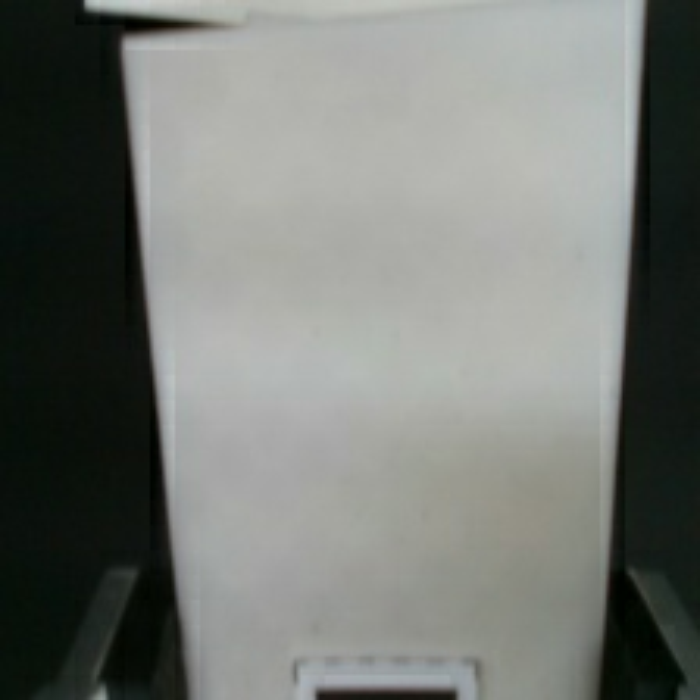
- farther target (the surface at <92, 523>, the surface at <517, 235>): surface at <92, 523>
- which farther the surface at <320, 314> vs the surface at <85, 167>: surface at <85, 167>
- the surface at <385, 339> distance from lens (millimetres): 65
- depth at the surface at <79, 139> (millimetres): 221
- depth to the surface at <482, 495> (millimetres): 68
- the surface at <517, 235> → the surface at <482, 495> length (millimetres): 21
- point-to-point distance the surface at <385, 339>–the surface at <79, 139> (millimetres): 207
